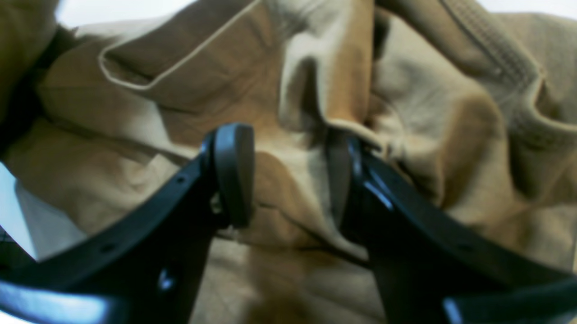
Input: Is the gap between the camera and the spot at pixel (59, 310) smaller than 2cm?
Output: no
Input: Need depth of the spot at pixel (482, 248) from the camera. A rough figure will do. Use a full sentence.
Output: In camera coordinates, the spot at pixel (482, 248) has a depth of 5cm.
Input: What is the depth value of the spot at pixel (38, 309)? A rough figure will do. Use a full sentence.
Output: The camera sees the spot at pixel (38, 309) at a depth of 4cm.
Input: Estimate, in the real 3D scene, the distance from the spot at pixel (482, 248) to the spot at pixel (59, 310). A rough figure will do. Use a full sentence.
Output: Going straight from the spot at pixel (482, 248) to the spot at pixel (59, 310) covers 8cm.
